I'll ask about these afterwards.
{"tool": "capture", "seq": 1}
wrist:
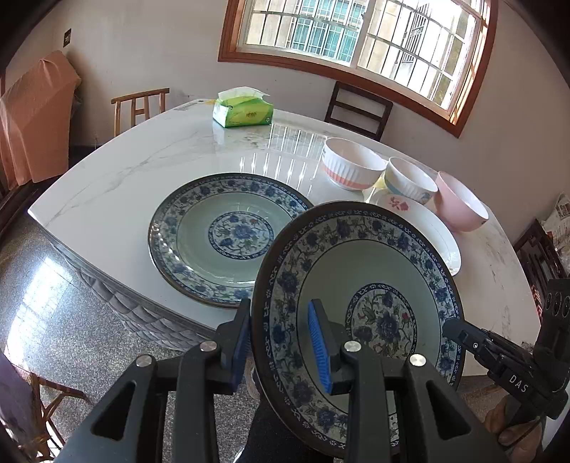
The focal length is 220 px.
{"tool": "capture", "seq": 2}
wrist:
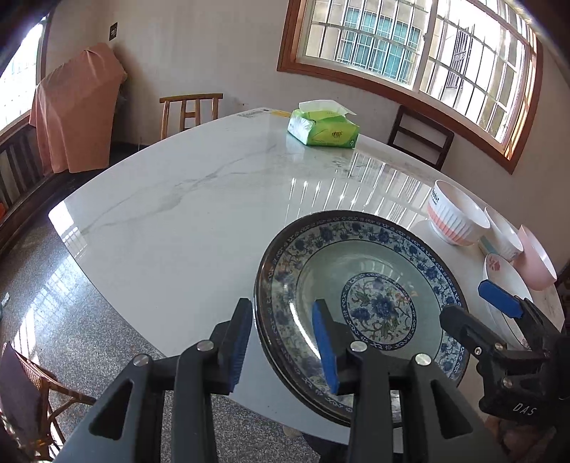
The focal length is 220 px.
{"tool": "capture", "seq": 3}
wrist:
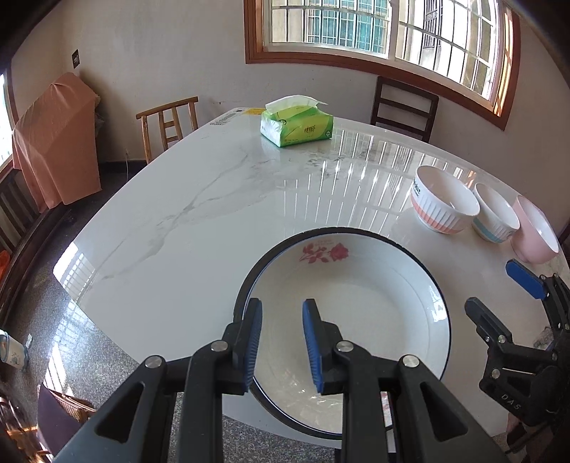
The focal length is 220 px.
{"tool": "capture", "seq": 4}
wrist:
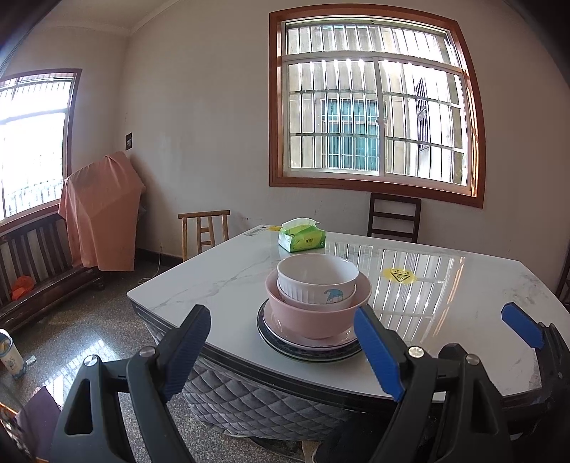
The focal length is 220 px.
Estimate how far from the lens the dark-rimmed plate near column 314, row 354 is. 0.257 metres
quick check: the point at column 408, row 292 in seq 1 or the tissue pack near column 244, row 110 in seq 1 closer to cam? The point at column 408, row 292 in seq 1
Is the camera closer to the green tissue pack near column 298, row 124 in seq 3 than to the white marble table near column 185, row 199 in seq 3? No
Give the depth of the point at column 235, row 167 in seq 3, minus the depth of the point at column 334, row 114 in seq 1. -0.688 metres
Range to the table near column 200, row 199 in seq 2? 0.241 metres
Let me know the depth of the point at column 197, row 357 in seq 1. 0.069 metres
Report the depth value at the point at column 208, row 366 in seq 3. 0.063 metres
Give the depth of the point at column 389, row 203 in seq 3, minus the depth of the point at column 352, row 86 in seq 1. -0.601 metres
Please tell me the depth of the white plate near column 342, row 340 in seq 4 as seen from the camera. 0.269 metres
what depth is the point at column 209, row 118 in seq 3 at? 1.185 metres
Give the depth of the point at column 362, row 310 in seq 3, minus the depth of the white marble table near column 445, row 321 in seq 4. -0.140 metres
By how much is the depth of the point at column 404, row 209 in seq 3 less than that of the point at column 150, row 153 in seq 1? 0.049 metres
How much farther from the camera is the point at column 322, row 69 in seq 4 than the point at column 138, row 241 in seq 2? 1.076 metres
